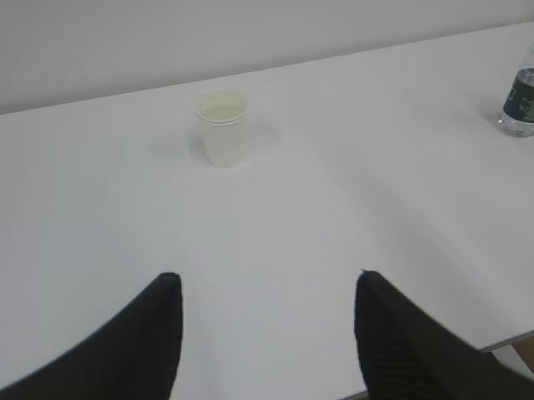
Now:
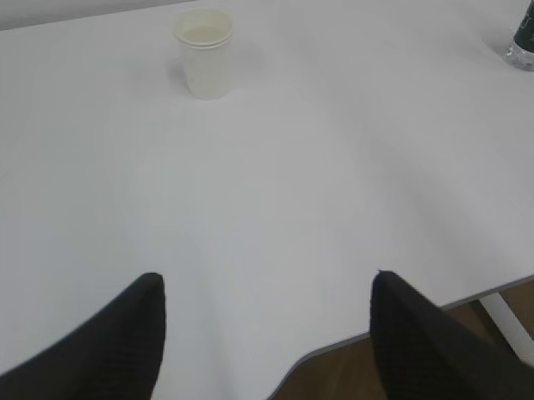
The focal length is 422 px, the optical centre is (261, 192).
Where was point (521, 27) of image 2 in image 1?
[508, 98]
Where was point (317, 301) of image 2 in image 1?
[328, 357]
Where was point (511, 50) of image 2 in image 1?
[501, 118]
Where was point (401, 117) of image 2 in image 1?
[402, 181]
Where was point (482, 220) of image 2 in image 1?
[482, 278]
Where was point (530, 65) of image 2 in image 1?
[521, 132]
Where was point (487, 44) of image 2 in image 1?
[479, 113]
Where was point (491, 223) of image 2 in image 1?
[490, 281]
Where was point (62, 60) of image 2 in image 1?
[95, 135]
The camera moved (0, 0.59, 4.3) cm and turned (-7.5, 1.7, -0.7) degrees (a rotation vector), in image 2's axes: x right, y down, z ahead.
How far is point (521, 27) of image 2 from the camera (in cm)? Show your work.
In image 1: (508, 98)
Lens distortion: small
Corrected for the turn = (508, 98) rotated by (7.5, -1.7, 0.7) degrees = (502, 43)
Shift in x = 502 - 521 = -19 px
Pixels from centre = 502 - 261 = 241 px
Depth = (focal length · move right - pixels from centre · move ahead) / shift = (422 · 0 - 241 · 4.3) / (-19) = (0 - 1036.3) / (-19) = -1036.3 / (-19) = 54.5 cm
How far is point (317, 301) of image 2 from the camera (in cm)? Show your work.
In image 1: (328, 357)
Lens distortion: small
Corrected for the turn = (328, 357) rotated by (7.5, -1.7, 0.7) degrees = (311, 296)
Shift in x = 311 - 317 = -6 px, too small to triangulate
Depth ≈ 36.3 cm
